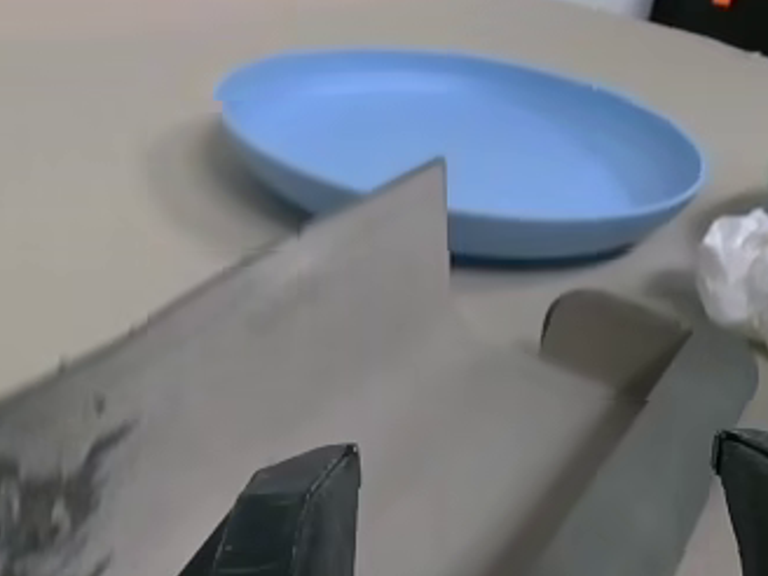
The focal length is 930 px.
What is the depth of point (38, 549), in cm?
14.7
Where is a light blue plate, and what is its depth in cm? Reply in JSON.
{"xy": [565, 169], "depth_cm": 38.5}
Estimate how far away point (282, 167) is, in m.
0.299
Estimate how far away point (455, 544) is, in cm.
18.8
